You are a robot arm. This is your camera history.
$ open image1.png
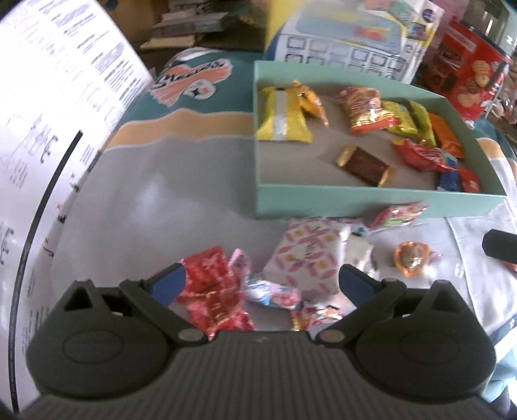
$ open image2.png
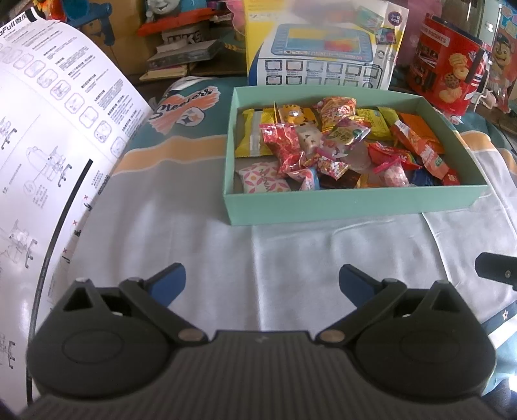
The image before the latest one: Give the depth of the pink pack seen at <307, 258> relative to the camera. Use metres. ~0.191 metres
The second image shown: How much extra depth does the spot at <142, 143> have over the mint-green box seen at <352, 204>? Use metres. ~0.139 metres
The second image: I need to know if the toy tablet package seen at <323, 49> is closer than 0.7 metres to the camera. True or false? true
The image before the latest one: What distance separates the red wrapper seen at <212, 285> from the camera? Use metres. ~0.187 metres
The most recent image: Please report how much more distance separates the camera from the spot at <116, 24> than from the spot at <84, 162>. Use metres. ~0.117 metres
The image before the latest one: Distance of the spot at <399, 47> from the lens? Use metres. ~0.328 metres
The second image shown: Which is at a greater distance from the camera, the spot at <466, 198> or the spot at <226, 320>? the spot at <466, 198>
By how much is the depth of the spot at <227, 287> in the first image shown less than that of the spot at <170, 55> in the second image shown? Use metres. 0.336 metres
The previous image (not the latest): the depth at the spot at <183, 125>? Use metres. ~0.306 metres
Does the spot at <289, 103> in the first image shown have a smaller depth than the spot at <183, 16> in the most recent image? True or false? true
